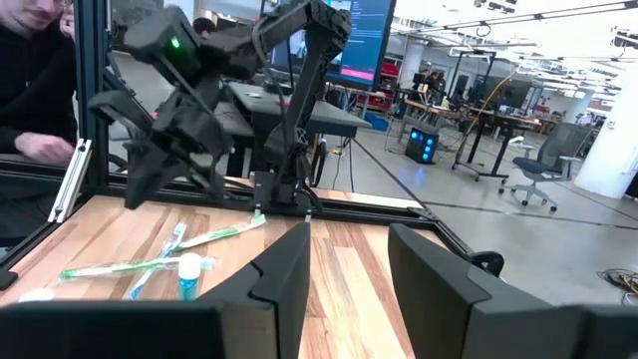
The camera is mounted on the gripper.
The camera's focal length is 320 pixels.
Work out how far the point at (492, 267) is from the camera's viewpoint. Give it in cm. 65.3
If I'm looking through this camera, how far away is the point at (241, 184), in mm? 780
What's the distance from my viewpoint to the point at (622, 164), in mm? 4826
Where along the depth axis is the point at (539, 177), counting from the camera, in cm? 371.3
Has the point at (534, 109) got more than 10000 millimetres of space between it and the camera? No
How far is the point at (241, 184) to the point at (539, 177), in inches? 158.0
